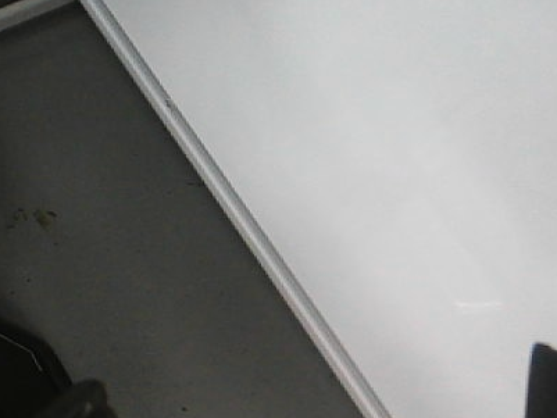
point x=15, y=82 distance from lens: 124 centimetres
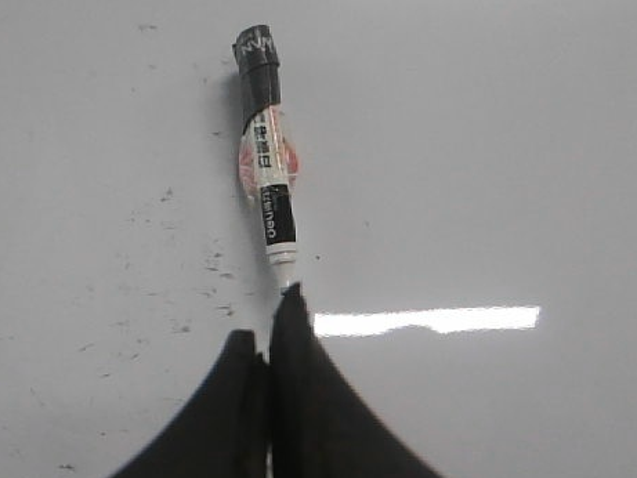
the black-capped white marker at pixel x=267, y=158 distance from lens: 32 centimetres
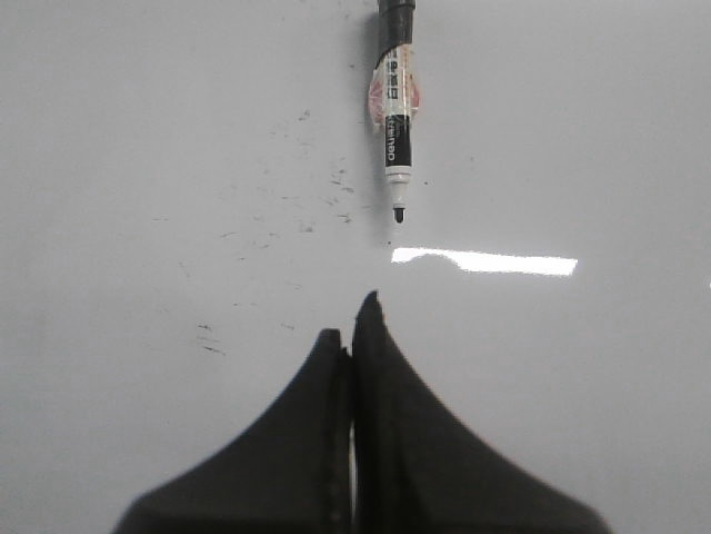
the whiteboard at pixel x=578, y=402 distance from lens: 31 centimetres
